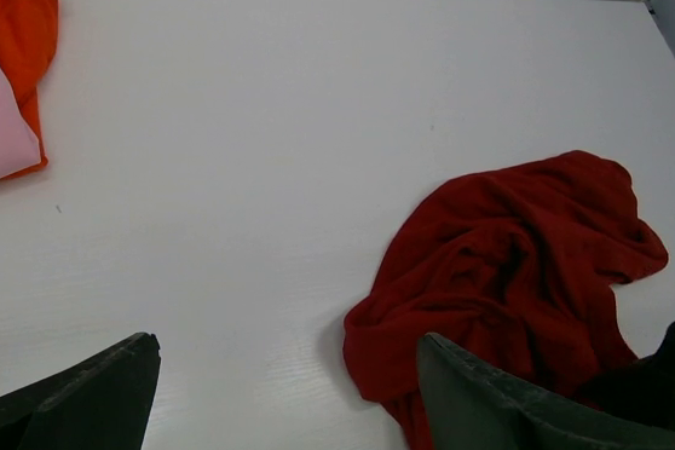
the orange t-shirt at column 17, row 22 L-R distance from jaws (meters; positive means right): -0.223
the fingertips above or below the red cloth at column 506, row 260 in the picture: below
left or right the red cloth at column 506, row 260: right
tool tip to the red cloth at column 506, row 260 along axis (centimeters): 19.4
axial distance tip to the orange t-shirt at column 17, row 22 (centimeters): 31.8
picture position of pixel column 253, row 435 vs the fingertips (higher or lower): lower
